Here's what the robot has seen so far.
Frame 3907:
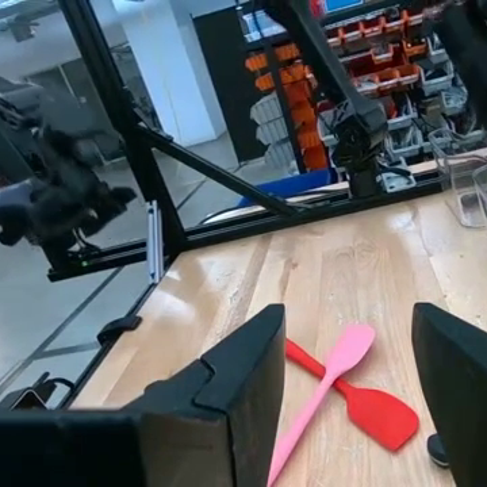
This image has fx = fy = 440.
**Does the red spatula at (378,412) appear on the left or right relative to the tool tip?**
From what I can see, right.

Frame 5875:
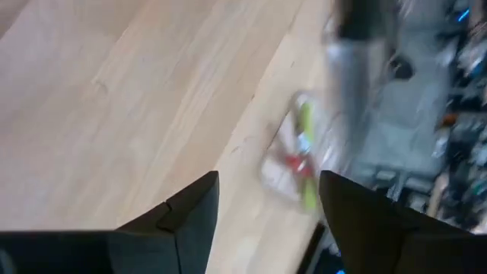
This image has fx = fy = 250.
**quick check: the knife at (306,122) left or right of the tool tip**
That's right.

